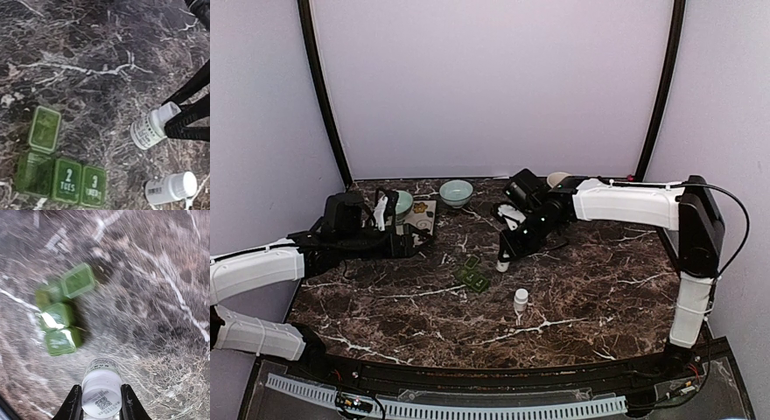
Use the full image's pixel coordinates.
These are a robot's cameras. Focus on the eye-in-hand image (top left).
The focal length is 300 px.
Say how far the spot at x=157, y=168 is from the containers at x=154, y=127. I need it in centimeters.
~13 cm
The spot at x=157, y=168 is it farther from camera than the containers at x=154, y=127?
Yes
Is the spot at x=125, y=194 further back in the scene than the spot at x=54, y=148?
Yes
